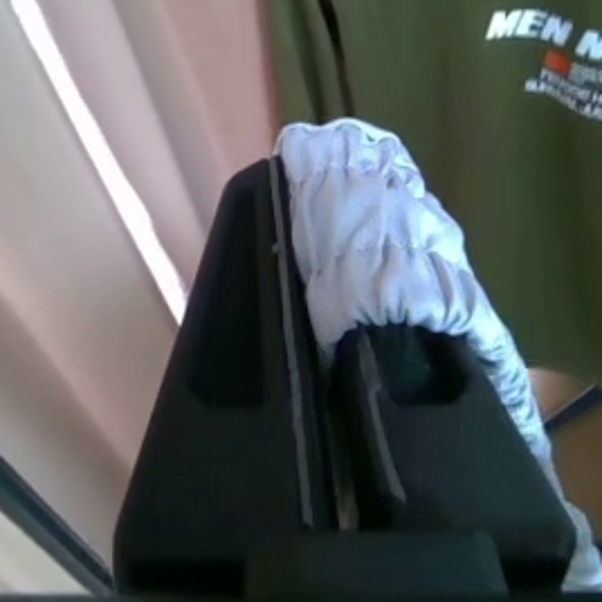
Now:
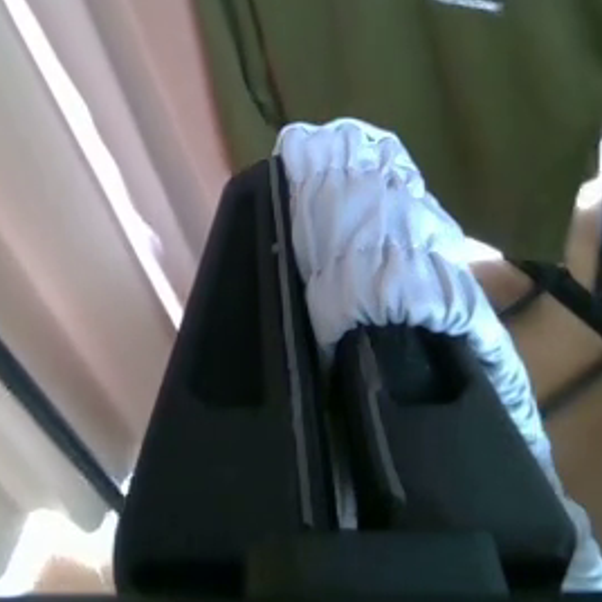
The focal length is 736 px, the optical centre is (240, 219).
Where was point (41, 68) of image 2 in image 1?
[96, 176]
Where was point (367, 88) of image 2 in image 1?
[477, 209]
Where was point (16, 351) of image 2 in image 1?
[51, 473]
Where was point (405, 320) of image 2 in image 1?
on the gripper
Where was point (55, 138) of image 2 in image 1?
[107, 250]
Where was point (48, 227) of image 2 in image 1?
[93, 342]
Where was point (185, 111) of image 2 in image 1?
hidden
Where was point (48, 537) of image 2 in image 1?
out of view
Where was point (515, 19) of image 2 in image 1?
out of view
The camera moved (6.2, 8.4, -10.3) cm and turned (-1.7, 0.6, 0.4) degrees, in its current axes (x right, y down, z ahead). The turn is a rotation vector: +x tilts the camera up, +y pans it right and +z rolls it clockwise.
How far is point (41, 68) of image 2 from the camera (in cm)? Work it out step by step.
In image 1: (96, 176)
Lens distortion: small
Without the rotation = (96, 176) rotated by (1.7, -0.6, -0.4) degrees = (87, 155)
Parallax in y = 155 - 68 = 87 px
Pixels from centre = 155 - 219 = -64 px
Depth = (focal length × move down - pixels from centre × move ahead) / parallax = (736 × 8.4 - (-64) × (-10.3)) / 87 = (6182.4 - 659.2) / 87 = 5523.2 / 87 = 63.5 cm
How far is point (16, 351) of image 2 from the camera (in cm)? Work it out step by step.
In image 1: (51, 473)
Lens distortion: small
Without the rotation = (51, 473) rotated by (1.7, -0.6, -0.4) degrees = (46, 451)
Parallax in y = 451 - 351 = 100 px
Pixels from centre = 451 - 219 = 232 px
Depth = (focal length × move down - pixels from centre × move ahead) / parallax = (736 × 8.4 - 232 × (-10.3)) / 100 = (6182.4 - (-2389.6)) / 100 = 8572 / 100 = 85.7 cm
